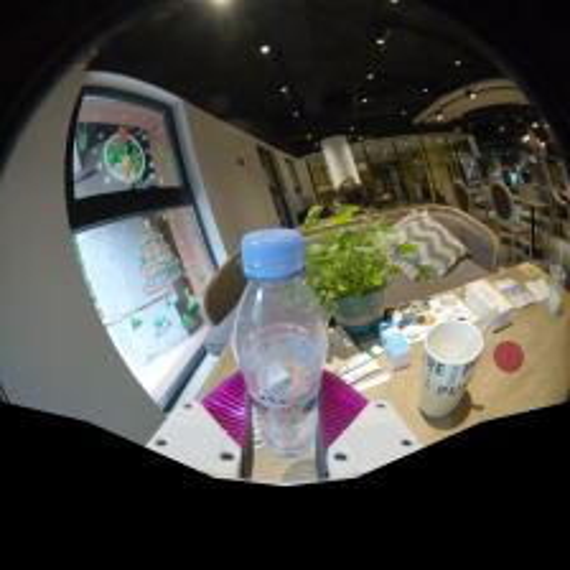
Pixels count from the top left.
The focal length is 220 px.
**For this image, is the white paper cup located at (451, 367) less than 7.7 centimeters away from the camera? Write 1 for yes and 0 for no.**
0

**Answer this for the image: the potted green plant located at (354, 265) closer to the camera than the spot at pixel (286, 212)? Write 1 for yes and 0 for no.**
1

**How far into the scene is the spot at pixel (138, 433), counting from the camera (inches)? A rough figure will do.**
22

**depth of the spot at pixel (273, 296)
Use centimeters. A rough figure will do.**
9

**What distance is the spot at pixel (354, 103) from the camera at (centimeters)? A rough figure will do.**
296

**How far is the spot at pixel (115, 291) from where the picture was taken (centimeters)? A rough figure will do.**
82

